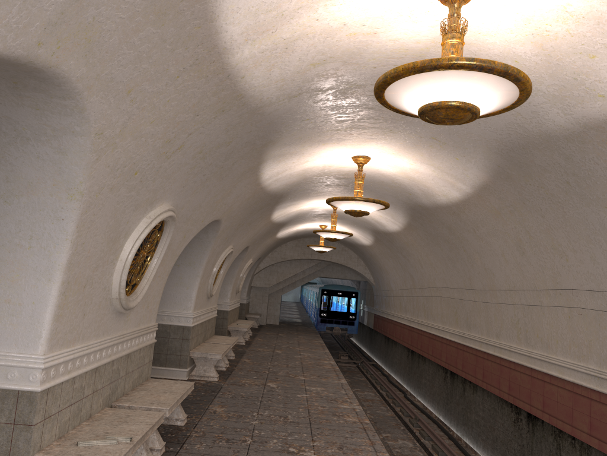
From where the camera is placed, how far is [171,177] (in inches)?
202

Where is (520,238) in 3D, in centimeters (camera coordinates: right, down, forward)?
(315, 15, 762)

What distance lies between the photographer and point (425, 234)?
1169 centimetres

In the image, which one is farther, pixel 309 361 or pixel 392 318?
pixel 392 318

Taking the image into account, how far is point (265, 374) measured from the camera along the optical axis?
11.0 metres

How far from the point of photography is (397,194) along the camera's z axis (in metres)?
10.4

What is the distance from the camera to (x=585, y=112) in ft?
15.1

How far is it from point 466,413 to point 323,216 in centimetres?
687

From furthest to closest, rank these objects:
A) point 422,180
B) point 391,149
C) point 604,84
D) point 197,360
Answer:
point 197,360
point 422,180
point 391,149
point 604,84

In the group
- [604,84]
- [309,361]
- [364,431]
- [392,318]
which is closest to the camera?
[604,84]

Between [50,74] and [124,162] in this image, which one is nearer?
[50,74]

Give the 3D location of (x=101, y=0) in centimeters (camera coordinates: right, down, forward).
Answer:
(-94, -106, 246)

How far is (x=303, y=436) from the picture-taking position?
6725 millimetres

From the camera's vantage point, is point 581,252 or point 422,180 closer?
point 581,252

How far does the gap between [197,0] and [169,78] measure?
71 cm

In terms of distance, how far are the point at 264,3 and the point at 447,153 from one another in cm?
438

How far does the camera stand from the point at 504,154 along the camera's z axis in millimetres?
6196

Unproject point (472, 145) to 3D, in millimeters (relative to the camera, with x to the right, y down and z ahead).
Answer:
(2079, -1012, 6479)

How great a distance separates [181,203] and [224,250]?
5.11 m

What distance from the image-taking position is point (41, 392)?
391 cm

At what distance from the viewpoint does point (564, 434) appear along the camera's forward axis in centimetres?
718

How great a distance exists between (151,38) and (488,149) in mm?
4557

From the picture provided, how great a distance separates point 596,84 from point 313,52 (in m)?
2.27
